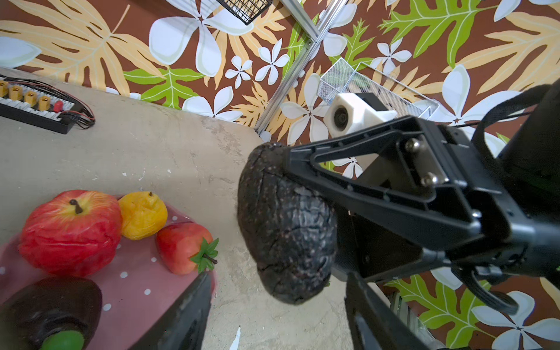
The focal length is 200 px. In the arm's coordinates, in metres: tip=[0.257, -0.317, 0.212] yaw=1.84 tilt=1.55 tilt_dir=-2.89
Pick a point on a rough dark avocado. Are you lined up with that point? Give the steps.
Rough dark avocado: pixel (285, 224)
Spot straight below the gripper: (278, 283)
Error right in the image ≈ -0.015 m, ignoring height (the point only appears right of the landing spot because of the viewpoint)
Error up in the image ≈ 0.005 m
Image right, in the arm's axes = (cos(yaw), sin(yaw)) = (cos(1.84), sin(1.84)) = (-0.266, 0.964)
Image up, in the arm's axes = (-sin(yaw), cos(yaw)) = (-0.964, -0.266)
Move = error right · image right + error up · image up = -0.015 · (-0.266, 0.964) + 0.005 · (-0.964, -0.266) = (-0.001, -0.016) m
Goal = tip + move = (0.257, -0.317) + (-0.001, -0.016) = (0.256, -0.333) m
Length of the move = √((-0.001)² + (-0.016)²) = 0.016 m
Lined up (within 0.02 m)? 0.016 < 0.02, so yes
